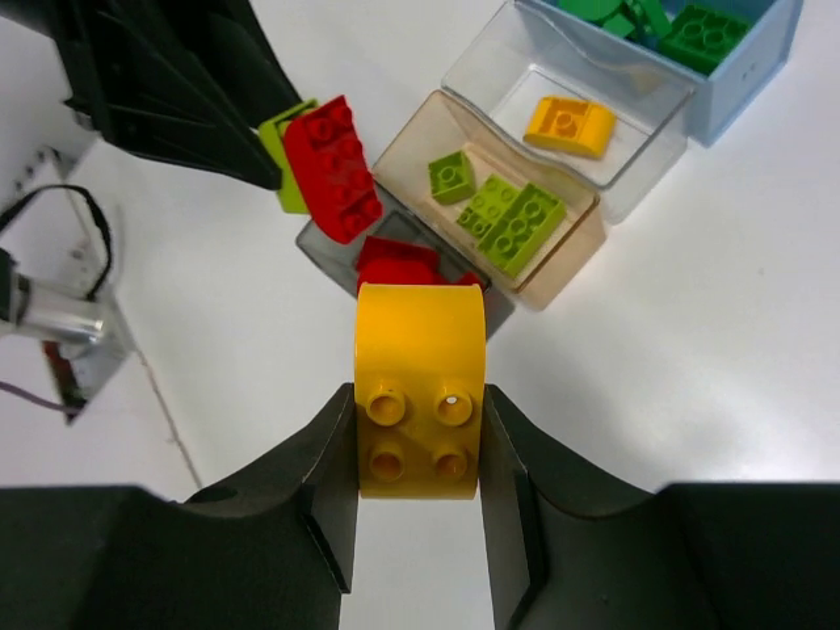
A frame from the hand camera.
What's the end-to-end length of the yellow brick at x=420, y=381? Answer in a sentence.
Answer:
The true length of the yellow brick at x=420, y=381, not its pixel size, is 5.5 centimeters.
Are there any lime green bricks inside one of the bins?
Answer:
Yes, there are lime green bricks in one of the bins.
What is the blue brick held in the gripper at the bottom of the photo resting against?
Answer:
The brick held in that gripper is yellow, not blue, and it is gripped between two black fingers.
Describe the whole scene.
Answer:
Two black grippers are working over a white table, each holding toy building bricks. A diagonal row of small bins holds bricks that look sorted by colour. Some blurry metal equipment and cables are visible at the left.
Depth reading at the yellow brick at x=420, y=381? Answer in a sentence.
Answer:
In this image, the depth of the yellow brick at x=420, y=381 is roughly 12.3 centimeters.
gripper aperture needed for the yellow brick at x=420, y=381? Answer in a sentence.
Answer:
The true width of the yellow brick at x=420, y=381 is 3.1 centimeters.
